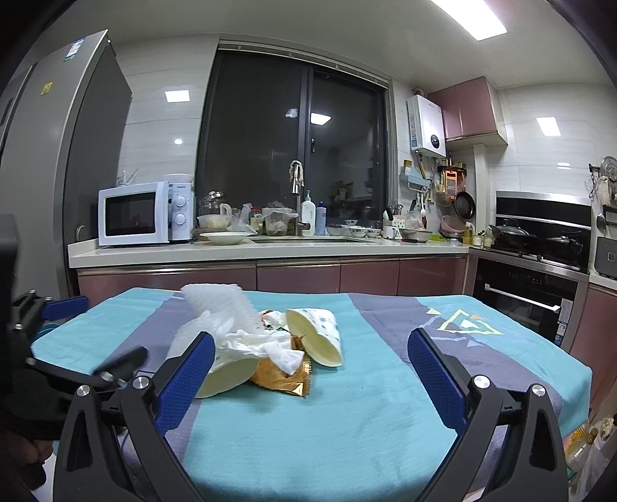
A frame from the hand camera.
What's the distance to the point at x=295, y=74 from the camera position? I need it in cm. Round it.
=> Maybe 139 cm.
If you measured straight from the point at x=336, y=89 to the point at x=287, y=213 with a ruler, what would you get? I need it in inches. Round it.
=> My estimate is 49 in.
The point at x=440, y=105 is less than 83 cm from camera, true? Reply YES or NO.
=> NO
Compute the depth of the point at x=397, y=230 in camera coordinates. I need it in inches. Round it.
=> 62 in, roughly.
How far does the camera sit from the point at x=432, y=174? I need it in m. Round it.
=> Estimated at 1.88 m.
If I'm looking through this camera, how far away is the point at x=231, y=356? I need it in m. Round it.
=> About 0.21 m.
